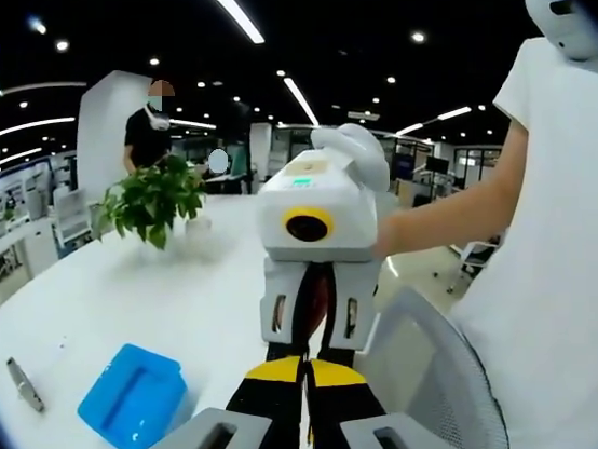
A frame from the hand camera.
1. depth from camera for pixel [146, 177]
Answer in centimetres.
56.6 centimetres
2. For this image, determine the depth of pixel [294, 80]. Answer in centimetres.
402.5 centimetres
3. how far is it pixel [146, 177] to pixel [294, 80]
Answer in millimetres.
4490 millimetres
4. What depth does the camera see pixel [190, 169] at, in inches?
25.8 inches
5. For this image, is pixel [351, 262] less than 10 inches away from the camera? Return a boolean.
true
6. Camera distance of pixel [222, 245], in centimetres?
79.0 centimetres
